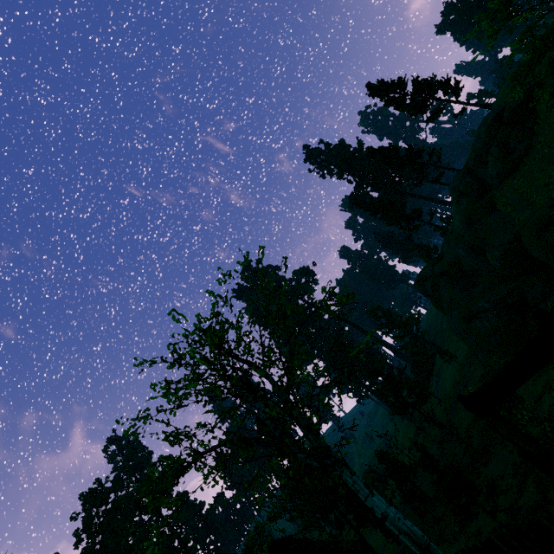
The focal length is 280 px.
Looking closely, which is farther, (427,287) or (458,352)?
(458,352)

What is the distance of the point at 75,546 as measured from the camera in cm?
4988

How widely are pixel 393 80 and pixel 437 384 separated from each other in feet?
163

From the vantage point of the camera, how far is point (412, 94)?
36.3 metres

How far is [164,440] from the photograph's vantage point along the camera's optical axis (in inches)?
391

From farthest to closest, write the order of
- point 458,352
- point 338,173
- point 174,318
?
point 338,173 > point 458,352 > point 174,318

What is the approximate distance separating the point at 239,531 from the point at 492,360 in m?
84.1

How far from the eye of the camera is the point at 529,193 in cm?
2606

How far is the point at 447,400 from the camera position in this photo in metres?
37.6

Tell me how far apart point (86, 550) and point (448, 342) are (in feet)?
242

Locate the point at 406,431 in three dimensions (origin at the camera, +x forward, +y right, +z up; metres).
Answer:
(61.44, 28.70, -34.27)

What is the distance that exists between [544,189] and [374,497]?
2926 centimetres

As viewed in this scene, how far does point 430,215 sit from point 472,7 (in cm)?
6534

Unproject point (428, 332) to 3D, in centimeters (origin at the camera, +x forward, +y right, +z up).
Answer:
(6950, 3812, -1401)

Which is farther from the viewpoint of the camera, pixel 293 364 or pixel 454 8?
pixel 454 8

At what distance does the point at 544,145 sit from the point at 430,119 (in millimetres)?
14442

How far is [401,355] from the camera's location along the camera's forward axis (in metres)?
66.4

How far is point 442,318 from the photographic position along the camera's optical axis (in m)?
61.4

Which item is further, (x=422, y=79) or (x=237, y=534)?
(x=237, y=534)

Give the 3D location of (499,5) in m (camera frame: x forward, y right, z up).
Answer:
(11.83, 9.48, 11.59)

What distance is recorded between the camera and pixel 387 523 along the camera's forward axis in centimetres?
987

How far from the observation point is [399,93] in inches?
1468

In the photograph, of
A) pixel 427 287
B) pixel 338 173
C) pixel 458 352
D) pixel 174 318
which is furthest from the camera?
pixel 338 173
